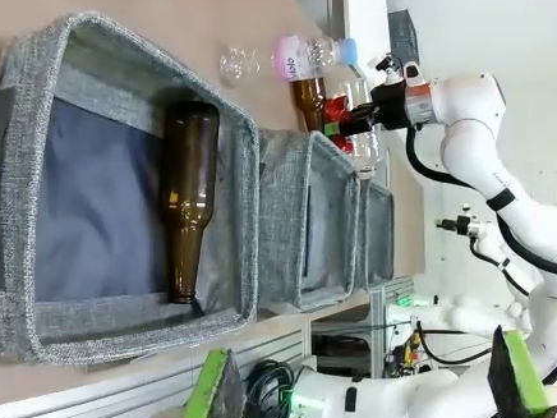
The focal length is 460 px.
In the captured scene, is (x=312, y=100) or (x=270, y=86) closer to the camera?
(x=270, y=86)

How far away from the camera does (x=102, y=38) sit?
0.30 metres

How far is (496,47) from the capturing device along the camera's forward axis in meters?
2.95

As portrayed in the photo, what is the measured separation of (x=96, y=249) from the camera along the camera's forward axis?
37.2 cm

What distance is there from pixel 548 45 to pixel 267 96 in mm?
3002

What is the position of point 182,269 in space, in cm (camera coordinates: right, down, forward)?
(-9.4, 5.8, 44.1)

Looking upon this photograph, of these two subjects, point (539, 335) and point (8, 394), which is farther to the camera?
point (539, 335)

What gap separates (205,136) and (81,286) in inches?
7.30

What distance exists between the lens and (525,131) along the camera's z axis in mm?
3325

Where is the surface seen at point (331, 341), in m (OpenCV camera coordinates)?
(0.247, 0.617, 2.087)

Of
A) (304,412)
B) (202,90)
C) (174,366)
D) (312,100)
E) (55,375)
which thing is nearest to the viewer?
(55,375)

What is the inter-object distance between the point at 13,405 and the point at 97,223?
0.815ft

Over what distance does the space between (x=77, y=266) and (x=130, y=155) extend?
0.12m

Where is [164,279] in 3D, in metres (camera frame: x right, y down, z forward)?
(-0.115, 0.070, 0.450)

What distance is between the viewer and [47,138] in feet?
1.08

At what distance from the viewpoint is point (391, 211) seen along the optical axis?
1.11 meters

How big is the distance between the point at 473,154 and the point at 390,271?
44.3 centimetres

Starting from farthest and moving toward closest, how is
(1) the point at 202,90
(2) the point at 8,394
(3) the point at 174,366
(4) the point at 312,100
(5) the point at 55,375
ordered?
(4) the point at 312,100, (3) the point at 174,366, (1) the point at 202,90, (5) the point at 55,375, (2) the point at 8,394

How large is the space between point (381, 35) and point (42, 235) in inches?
60.03

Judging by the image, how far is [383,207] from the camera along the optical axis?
1.07 m

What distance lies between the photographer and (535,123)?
3.29 metres

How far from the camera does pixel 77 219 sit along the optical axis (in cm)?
35.4

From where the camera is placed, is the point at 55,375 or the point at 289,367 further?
the point at 289,367
